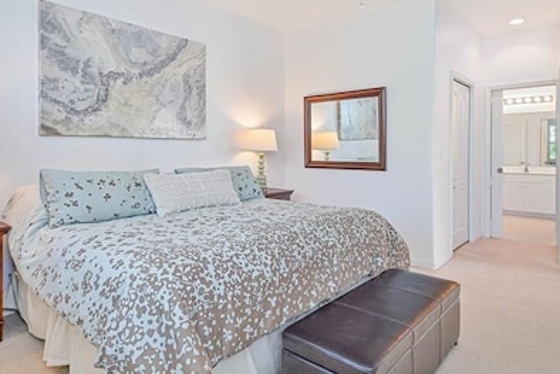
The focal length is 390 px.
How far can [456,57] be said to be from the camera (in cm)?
428

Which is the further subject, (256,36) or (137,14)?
(256,36)

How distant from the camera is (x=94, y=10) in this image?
3074 millimetres

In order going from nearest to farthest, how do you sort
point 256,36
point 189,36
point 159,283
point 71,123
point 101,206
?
point 159,283 → point 101,206 → point 71,123 → point 189,36 → point 256,36

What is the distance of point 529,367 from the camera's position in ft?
7.13

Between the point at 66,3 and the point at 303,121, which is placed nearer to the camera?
the point at 66,3

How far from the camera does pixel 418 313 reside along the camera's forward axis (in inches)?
75.2

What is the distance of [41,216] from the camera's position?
2.39 metres

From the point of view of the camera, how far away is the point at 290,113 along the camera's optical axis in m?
4.94

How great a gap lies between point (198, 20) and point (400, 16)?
6.68ft

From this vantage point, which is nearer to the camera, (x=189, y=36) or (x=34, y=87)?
(x=34, y=87)

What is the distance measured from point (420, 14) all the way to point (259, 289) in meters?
3.23

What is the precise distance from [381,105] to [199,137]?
75.5 inches

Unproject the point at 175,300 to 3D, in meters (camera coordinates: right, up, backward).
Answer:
(-0.39, -0.42, -1.50)

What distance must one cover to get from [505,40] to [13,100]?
5299mm

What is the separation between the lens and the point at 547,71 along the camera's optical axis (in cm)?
454

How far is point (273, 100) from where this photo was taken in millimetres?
4790

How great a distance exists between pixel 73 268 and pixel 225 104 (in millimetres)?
2653

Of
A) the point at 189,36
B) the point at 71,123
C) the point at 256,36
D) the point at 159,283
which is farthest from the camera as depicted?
the point at 256,36

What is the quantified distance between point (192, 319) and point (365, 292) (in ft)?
3.42

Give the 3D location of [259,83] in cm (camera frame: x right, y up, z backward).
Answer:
(-24, 124, -458)

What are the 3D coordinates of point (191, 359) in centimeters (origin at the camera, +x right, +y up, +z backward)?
(-32, -62, -146)

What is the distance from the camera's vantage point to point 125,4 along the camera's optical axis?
3.25 metres
